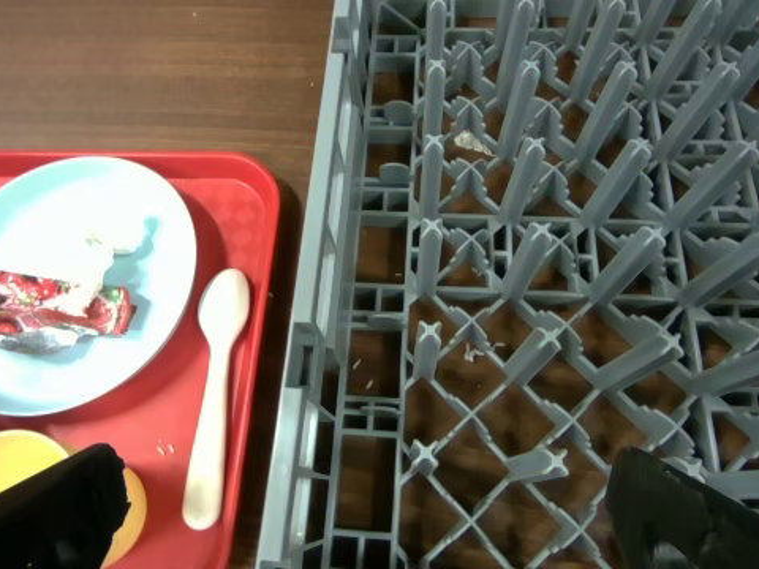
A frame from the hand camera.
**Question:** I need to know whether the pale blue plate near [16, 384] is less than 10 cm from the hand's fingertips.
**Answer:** Nope.

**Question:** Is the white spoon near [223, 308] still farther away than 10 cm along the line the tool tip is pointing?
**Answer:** Yep.

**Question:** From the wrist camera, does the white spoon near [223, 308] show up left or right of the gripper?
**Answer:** left

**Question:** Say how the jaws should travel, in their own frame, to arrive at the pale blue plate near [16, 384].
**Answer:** 22.2 cm left, then 12.1 cm down, then 19.3 cm forward.

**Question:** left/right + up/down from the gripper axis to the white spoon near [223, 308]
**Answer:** 9.2 cm left, then 8.0 cm down.

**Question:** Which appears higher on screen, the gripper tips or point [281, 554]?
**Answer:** The gripper tips.

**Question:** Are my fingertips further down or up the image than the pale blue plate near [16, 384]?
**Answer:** Down.

